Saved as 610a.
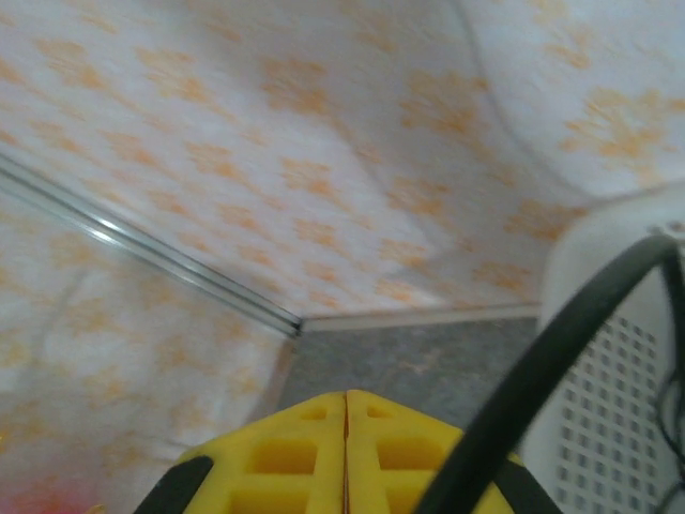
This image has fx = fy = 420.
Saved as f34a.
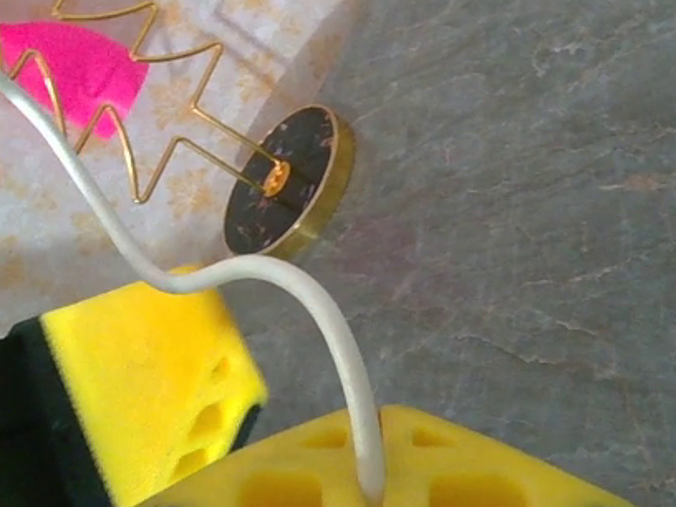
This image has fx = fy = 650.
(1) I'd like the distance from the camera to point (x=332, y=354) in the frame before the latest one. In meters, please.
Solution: 0.581 meters
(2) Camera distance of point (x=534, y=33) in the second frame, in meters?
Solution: 0.437 meters
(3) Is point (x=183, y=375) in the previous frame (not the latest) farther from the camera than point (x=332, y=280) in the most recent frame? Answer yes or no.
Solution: yes
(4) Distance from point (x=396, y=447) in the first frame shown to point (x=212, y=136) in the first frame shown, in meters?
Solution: 0.324 meters
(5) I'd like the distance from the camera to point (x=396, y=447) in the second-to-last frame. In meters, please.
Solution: 0.072 meters
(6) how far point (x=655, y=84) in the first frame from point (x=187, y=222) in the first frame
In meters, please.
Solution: 0.472 meters
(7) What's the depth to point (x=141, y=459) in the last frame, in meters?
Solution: 0.141 meters
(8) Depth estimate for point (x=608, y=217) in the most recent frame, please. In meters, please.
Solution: 0.333 meters
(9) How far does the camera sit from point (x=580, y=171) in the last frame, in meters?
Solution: 0.359 meters
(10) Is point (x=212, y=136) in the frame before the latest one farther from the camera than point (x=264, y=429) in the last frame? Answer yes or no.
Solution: no
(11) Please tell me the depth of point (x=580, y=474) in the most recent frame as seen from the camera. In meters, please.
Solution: 0.292 meters
